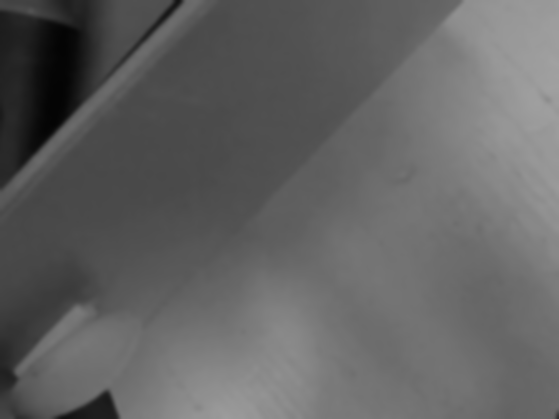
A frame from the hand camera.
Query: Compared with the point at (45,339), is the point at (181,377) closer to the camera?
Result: No
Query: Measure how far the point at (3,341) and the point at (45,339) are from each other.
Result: 0.008 m
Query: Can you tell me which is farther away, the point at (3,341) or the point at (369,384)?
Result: The point at (369,384)
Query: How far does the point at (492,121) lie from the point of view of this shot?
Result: 0.211 m
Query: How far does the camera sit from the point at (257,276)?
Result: 0.225 m
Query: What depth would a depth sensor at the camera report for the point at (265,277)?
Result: 0.225 m
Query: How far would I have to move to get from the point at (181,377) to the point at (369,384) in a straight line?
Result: 0.053 m
